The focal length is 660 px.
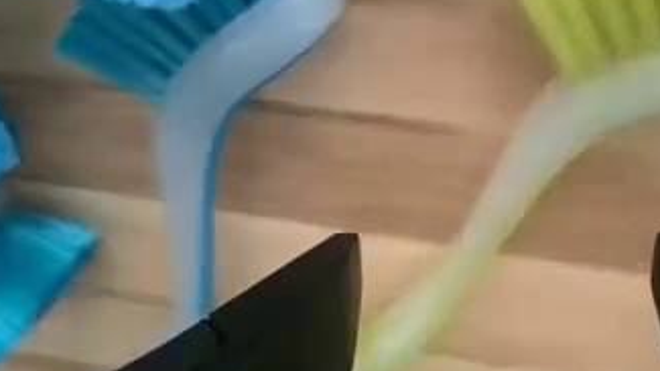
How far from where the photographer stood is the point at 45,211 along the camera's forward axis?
24.3 cm

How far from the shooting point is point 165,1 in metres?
0.13

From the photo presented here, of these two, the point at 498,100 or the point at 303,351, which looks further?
the point at 498,100

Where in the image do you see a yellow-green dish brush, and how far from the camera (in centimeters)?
(646, 63), 13.7 centimeters

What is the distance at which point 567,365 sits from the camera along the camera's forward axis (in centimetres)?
23.1

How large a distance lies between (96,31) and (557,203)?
0.434 ft

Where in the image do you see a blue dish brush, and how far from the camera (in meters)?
(210,86), 0.166 meters

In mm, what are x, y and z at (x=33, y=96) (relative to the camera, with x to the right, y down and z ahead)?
(-88, -28, 217)

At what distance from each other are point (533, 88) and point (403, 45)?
0.122 ft

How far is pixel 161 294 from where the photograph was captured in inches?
10.10

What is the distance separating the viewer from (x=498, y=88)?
0.17 meters

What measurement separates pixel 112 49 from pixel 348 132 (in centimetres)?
6.6

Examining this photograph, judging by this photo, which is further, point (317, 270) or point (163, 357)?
point (317, 270)

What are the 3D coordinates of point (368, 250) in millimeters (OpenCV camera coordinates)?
(14, 21, 221)

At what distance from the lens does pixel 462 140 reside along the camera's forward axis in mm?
188

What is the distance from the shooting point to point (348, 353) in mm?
98

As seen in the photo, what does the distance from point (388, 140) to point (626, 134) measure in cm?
6.8

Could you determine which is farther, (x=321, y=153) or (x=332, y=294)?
(x=321, y=153)

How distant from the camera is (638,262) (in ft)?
0.65
